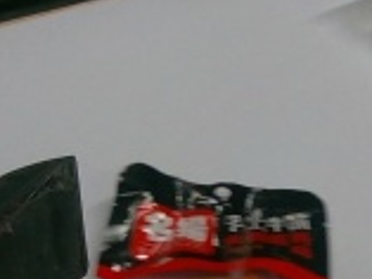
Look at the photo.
dist pixel (197, 112) to pixel (24, 48)? [inches]
Around 6.2 in.
Find which of pixel (8, 152) and pixel (91, 223) lies farther from the camera.
Pixel (8, 152) is the farther one.
I need to know if pixel (117, 114) is closer than 30 in to the camera.
yes
